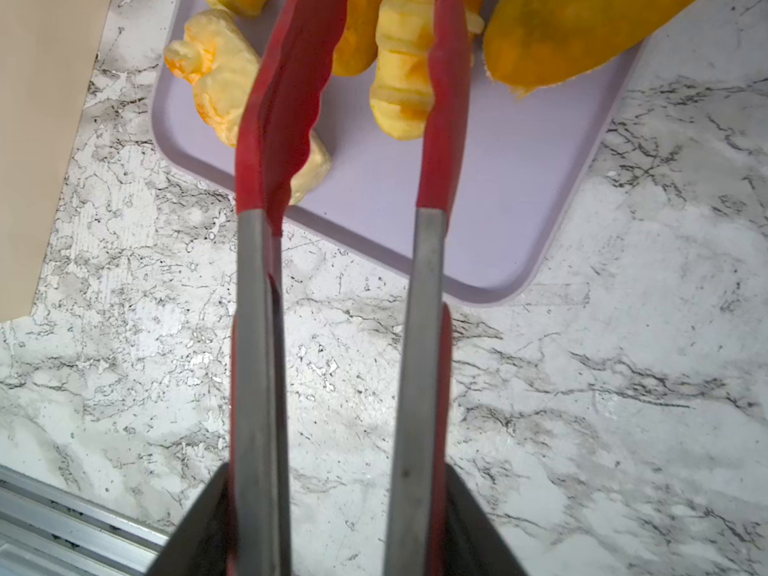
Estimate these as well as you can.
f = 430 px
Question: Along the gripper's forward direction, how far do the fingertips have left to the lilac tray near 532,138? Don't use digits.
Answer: Nineteen centimetres

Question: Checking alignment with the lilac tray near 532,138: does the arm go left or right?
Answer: Right

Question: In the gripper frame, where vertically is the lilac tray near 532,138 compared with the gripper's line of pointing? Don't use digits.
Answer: Three centimetres up

